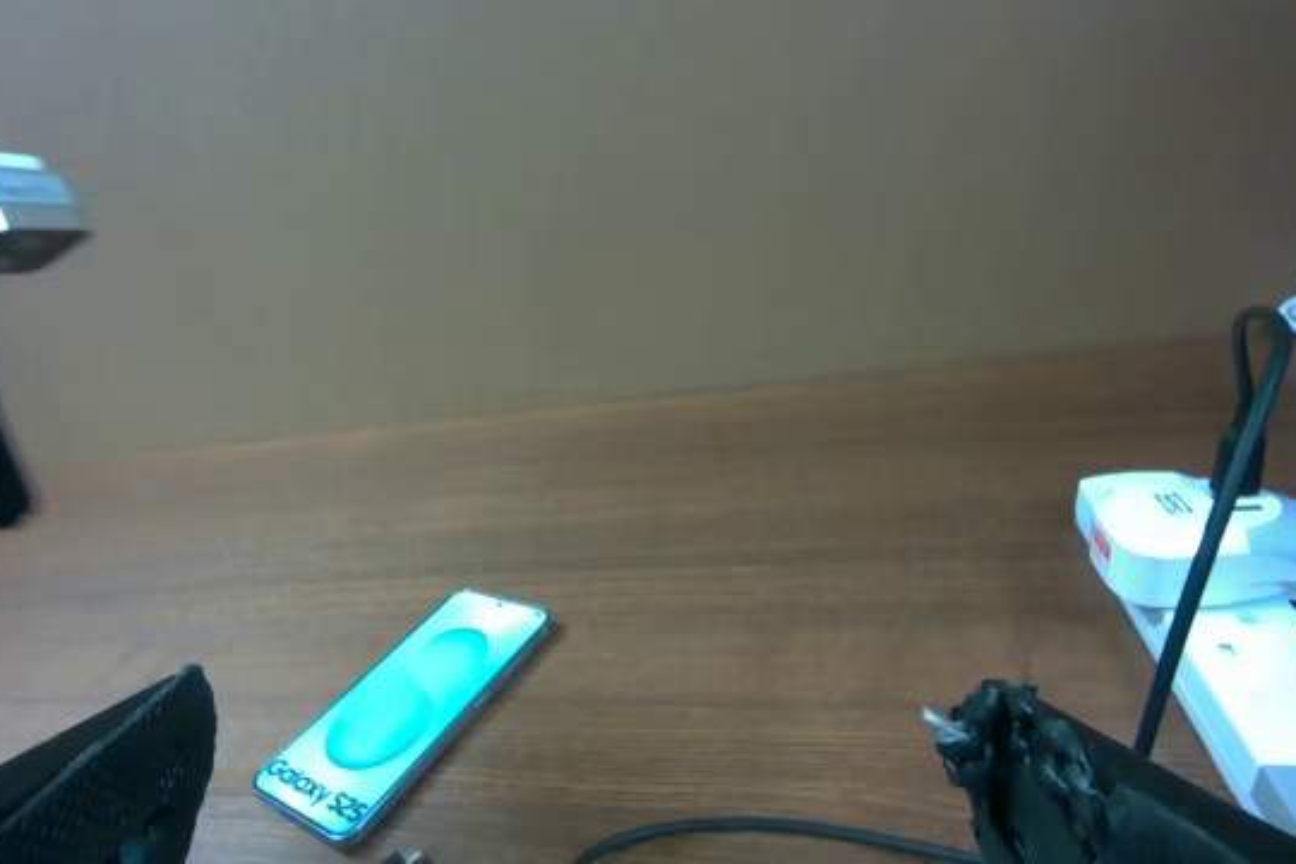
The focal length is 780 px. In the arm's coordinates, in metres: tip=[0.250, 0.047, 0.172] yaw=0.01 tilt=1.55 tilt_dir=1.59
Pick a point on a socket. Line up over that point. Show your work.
Socket: at (1287, 697)
Where the gripper would land: below the image
Gap right in the image ≈ 0.200 m
Gap up in the image ≈ 0.123 m
Image right, in the arm's axes = (cos(yaw), sin(yaw)) = (cos(0.01), sin(0.01)) = (1.000, 0.010)
Image up, in the arm's axes = (-sin(yaw), cos(yaw)) = (-0.010, 1.000)
Move = gap right * image right + gap up * image up = 0.200 * (1.000, 0.010) + 0.123 * (-0.010, 1.000) = (0.199, 0.125) m
New position = tip + move = (0.250, 0.047) + (0.199, 0.125) = (0.449, 0.172) m
Distance to move = sqrt(0.199^2 + 0.125^2) = 0.235 m
Lined up before the move (within 0.02 m)? 0.235 >= 0.02, so no
